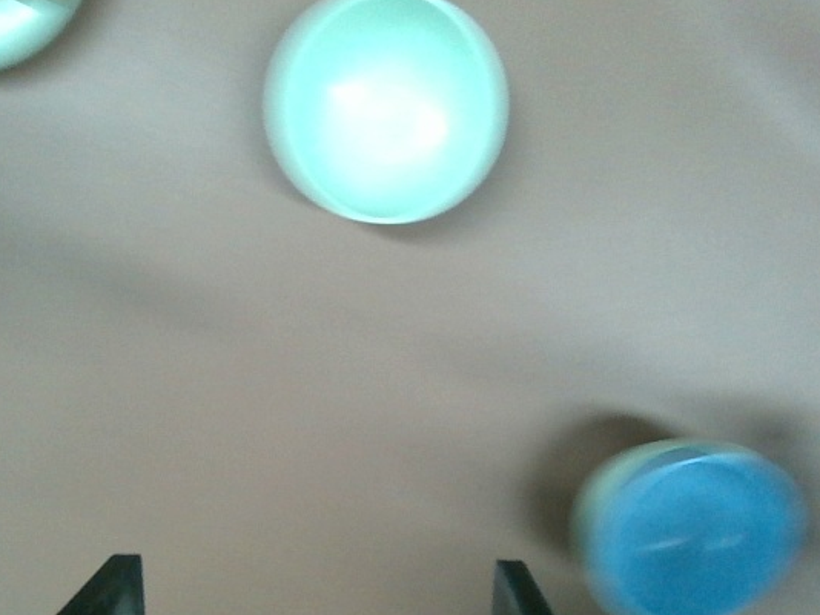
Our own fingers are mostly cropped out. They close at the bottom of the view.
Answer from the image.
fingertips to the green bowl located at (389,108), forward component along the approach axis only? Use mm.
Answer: It's 257mm.
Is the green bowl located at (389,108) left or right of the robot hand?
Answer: Right, judging by the image.
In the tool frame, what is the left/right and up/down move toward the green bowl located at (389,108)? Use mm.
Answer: It's 32mm right and 216mm up in the gripper's frame.
